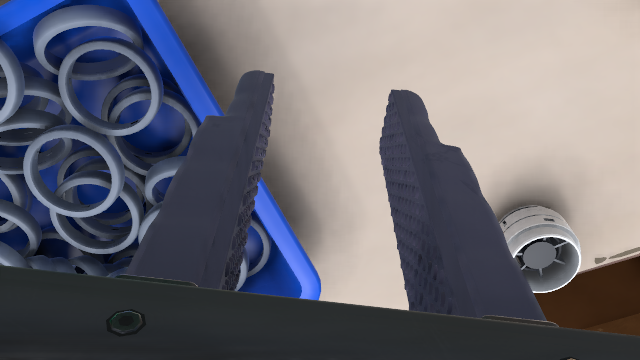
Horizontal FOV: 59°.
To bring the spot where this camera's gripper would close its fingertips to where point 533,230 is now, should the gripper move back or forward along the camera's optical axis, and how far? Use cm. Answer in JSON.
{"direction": "forward", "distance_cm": 11.6}

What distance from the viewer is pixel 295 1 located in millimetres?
294

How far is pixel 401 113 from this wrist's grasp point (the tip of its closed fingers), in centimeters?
3.4

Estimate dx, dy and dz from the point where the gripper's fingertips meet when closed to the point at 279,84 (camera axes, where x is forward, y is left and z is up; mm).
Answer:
(107, 25, 28)

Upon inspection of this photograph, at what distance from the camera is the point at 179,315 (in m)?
0.074

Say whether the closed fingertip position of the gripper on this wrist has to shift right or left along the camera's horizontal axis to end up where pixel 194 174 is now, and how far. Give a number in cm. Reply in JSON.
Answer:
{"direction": "left", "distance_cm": 3.1}

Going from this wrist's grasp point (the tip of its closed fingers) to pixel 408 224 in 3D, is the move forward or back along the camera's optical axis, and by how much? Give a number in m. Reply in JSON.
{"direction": "back", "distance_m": 0.063}

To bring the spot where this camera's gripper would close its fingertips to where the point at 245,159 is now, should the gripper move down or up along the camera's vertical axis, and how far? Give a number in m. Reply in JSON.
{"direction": "down", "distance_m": 0.020}

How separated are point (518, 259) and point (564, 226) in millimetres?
36

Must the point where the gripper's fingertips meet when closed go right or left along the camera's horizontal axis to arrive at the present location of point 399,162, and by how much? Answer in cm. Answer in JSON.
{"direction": "right", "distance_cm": 2.0}

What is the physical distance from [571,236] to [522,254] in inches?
1.13

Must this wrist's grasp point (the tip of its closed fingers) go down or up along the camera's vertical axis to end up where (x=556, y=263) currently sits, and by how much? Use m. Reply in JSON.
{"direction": "down", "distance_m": 0.075}

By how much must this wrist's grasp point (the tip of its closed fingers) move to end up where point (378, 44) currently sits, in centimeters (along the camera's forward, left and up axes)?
(9.7, -2.8, 4.8)

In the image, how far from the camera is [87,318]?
0.234ft

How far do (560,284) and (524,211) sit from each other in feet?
0.153

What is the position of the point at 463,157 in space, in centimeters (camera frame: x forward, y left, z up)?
(15.7, -3.9, 0.6)

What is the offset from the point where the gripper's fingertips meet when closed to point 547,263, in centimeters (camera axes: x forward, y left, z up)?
(12.9, -13.1, -7.4)

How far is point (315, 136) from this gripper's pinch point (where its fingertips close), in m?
0.121

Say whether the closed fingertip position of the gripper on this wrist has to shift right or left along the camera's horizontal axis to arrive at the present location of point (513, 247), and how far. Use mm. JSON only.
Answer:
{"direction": "right", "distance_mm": 107}

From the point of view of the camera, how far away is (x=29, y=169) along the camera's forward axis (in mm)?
294
